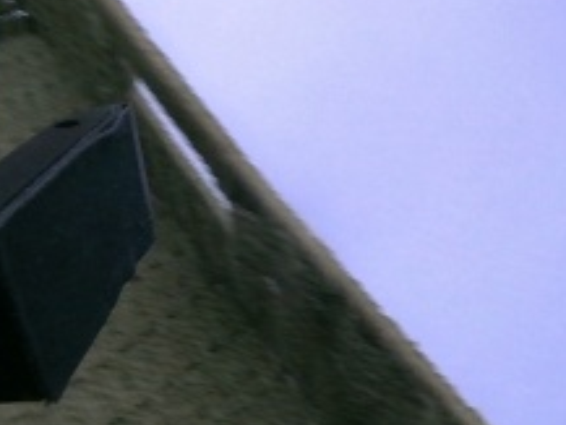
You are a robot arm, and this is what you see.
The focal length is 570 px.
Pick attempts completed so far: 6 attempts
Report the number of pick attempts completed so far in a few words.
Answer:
6 attempts
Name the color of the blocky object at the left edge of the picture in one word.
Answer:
Black
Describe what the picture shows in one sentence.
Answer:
A tilted, slightly blurry view shows a dark, blocky object at the left over a rough brownish-green surface, with a large, plain, pale bluish-white area filling the upper right.
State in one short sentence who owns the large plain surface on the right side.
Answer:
I can't tell who owns it from the photo.
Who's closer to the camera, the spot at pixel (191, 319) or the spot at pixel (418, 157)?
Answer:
That's the spot at pixel (191, 319).
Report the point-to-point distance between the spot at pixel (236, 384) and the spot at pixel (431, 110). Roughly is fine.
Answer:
About 20 centimetres, straight-line.
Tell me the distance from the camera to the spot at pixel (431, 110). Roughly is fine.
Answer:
It's 35 centimetres away.
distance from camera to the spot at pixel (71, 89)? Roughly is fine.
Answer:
Around 32 centimetres.
